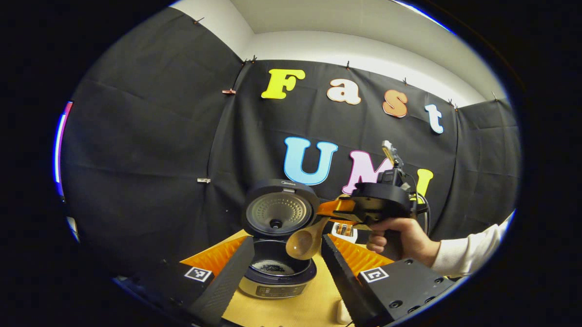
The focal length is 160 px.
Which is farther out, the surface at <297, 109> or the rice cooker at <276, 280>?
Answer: surface at <297, 109>
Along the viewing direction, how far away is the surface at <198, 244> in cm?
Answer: 87.6
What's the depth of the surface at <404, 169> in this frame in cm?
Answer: 83.8
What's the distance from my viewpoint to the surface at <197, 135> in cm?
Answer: 86.6
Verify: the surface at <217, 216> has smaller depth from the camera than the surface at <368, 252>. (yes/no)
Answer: no
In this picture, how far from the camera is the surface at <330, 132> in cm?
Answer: 97.3
